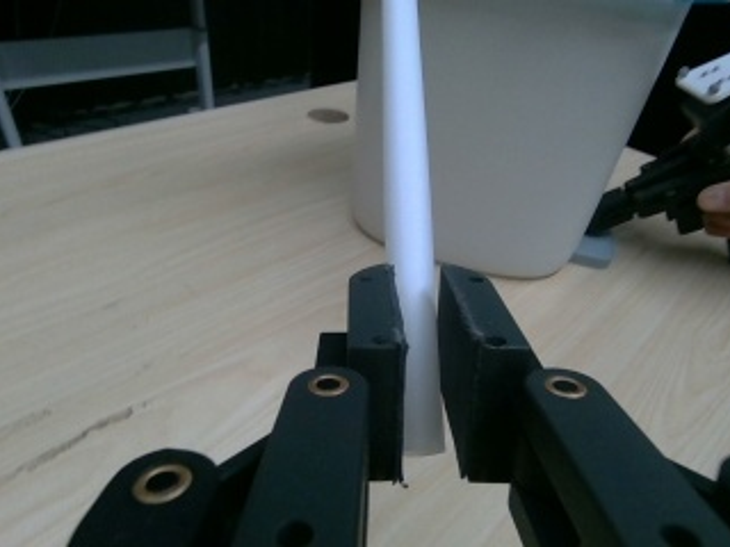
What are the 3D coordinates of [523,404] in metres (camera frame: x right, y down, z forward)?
(0.023, 0.019, 0.072)

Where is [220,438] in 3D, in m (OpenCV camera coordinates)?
(-0.070, 0.080, 0.240)

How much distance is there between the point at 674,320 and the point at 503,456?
0.323 meters

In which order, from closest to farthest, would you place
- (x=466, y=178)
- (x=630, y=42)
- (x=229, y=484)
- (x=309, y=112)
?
1. (x=229, y=484)
2. (x=630, y=42)
3. (x=466, y=178)
4. (x=309, y=112)

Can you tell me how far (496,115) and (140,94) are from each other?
7.940 feet

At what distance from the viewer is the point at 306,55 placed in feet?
9.079

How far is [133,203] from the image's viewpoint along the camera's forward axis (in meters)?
0.396

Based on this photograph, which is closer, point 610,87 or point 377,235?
point 610,87

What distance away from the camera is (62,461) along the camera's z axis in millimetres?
224

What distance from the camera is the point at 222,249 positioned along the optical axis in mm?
360

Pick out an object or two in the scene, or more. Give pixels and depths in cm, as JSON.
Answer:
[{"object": "bin", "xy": [509, 126], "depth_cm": 29.2}, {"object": "stick", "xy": [407, 172], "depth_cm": 12.3}]

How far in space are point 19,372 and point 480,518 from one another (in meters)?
0.243

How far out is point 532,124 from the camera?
289mm

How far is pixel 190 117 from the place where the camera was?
0.544m

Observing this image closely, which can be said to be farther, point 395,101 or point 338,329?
point 338,329

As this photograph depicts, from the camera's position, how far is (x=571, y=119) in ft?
0.931

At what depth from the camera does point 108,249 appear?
13.70 inches
